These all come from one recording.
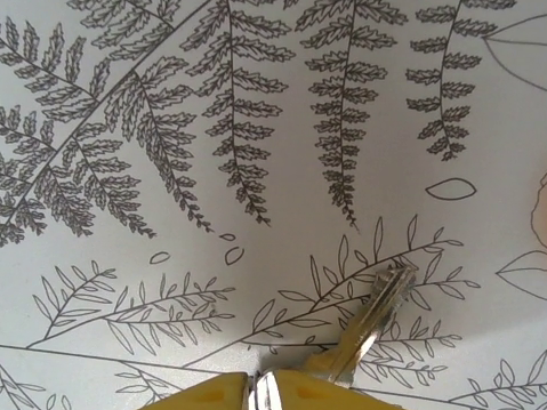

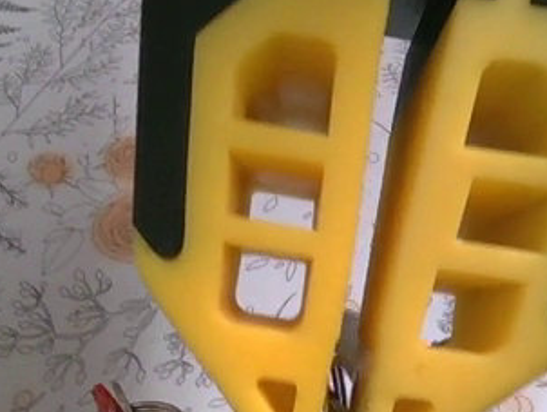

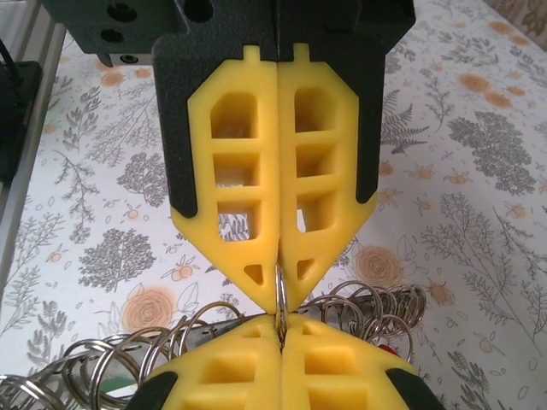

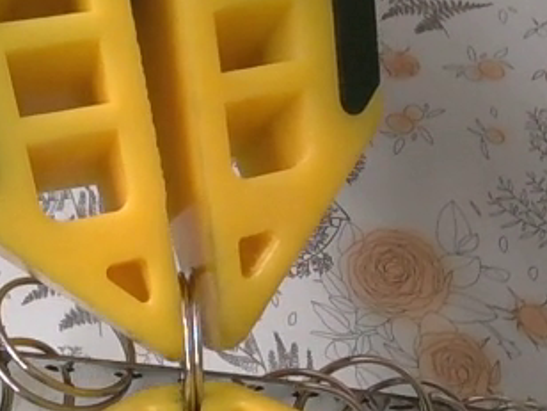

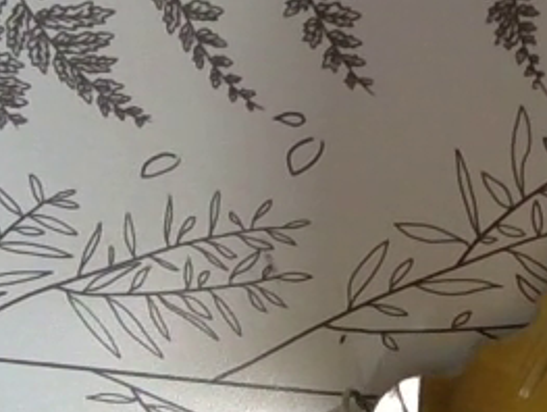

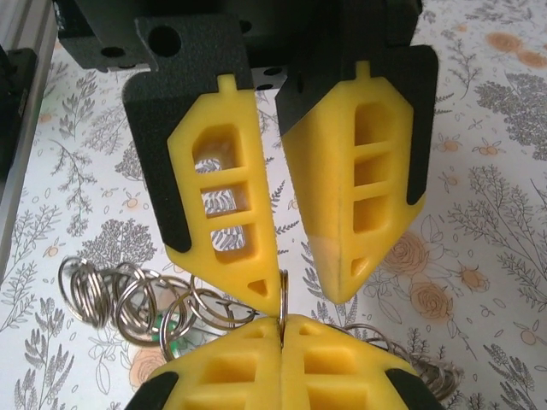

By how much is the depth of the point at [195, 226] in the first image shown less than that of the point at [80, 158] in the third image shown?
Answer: 0.255 metres
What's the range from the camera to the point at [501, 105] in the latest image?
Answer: about 0.344 metres
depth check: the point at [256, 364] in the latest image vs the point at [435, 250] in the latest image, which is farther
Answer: the point at [435, 250] in the latest image
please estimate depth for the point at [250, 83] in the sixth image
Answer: about 0.073 metres
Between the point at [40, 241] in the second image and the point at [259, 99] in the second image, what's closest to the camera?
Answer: the point at [259, 99] in the second image
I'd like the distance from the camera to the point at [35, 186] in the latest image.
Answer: about 0.307 metres
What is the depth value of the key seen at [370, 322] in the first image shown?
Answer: about 0.098 metres
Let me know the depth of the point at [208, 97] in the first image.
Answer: about 0.089 metres
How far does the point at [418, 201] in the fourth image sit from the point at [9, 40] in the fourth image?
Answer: about 0.251 metres
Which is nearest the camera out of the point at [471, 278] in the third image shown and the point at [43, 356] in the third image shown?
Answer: the point at [43, 356] in the third image shown
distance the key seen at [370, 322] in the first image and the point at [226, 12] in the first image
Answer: about 0.070 metres
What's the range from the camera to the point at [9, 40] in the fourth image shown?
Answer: about 0.075 metres
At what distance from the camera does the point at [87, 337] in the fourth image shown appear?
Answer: about 0.262 metres
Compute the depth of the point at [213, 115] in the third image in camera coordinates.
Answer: about 0.075 metres
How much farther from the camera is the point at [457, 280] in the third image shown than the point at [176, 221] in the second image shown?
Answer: 0.205 metres
